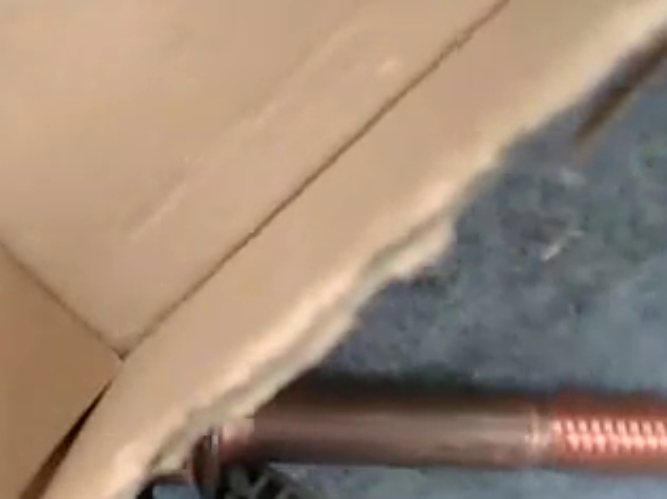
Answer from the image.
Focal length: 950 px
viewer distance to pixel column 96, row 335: 12.3 centimetres
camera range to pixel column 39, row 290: 11.9 centimetres
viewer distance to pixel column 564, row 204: 11.9 centimetres
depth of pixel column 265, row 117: 11.7 centimetres
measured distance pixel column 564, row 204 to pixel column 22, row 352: 6.6 centimetres
